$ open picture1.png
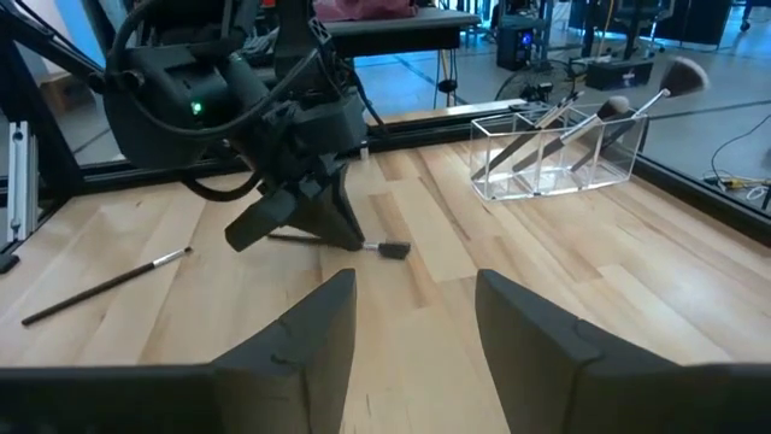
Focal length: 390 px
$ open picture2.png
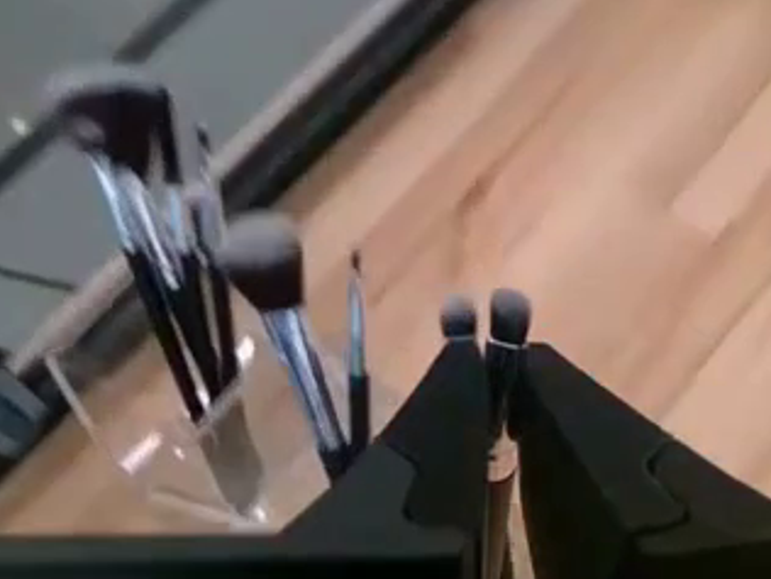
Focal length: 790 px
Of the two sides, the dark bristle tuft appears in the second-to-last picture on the right.
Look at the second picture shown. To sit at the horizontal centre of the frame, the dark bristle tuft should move right.
